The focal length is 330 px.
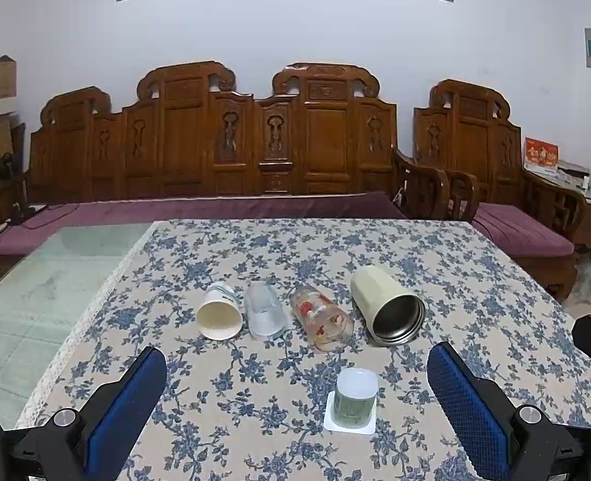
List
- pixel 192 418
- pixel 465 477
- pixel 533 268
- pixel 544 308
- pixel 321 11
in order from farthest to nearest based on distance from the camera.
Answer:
pixel 321 11
pixel 533 268
pixel 544 308
pixel 192 418
pixel 465 477

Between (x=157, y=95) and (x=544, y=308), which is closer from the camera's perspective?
(x=544, y=308)

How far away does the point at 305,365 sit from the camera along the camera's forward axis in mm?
429

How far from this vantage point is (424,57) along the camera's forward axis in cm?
140.7

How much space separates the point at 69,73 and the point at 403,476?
217.1 cm

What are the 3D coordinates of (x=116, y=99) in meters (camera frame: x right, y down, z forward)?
(-0.962, -0.770, 1.442)

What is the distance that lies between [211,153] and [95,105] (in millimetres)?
764

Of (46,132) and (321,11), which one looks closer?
(321,11)

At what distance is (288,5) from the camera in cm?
131.2

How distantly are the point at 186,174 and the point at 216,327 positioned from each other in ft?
4.00

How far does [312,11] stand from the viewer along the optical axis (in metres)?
1.33

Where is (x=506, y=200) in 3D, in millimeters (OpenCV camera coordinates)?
(1190, -240, 1557)

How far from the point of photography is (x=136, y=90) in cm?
143.5

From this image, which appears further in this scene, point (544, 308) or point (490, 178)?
point (490, 178)

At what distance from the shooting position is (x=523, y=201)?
1.51 meters

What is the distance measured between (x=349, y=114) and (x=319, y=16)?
54.6cm

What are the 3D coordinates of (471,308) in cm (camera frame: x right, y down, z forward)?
(33.3, 12.6, 54.3)

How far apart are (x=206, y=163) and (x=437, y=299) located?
1.27 m

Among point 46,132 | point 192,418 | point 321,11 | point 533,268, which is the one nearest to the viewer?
point 192,418

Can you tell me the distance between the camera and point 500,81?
1.42 m

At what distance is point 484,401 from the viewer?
2.83 inches

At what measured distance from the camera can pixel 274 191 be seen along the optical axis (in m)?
1.54

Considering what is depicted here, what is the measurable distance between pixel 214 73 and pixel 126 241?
1.03 meters
